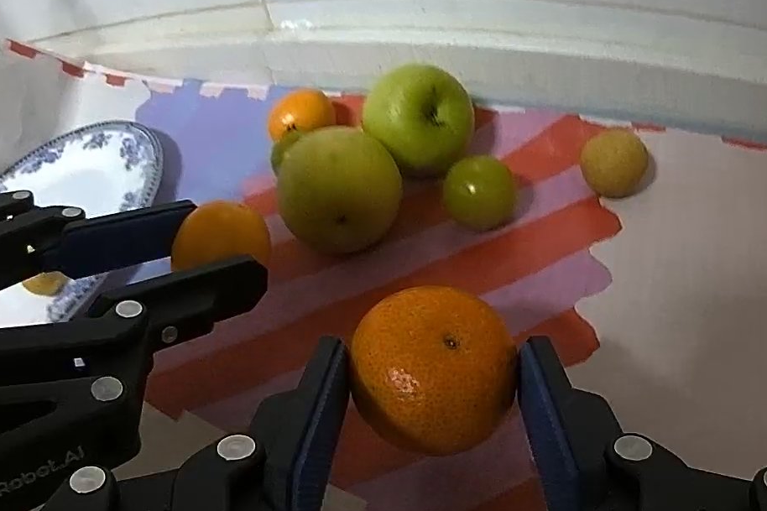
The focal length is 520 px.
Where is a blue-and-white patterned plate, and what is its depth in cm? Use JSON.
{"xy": [101, 169], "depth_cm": 28.8}
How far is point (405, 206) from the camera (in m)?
0.22
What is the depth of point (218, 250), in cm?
15.0
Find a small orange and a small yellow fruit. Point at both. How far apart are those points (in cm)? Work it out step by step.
Small orange: pixel (432, 351), depth ≈ 10.6 cm
Small yellow fruit: pixel (614, 158), depth ≈ 19.7 cm
Difference across the image ≈ 8.8 cm
Depth difference = 19.7 - 10.6 = 9.1 cm
Straight-line distance = √(difference across the image² + depth difference²) = √(8.8² + 9.1²) = 12.7 cm
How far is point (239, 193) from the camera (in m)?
0.25
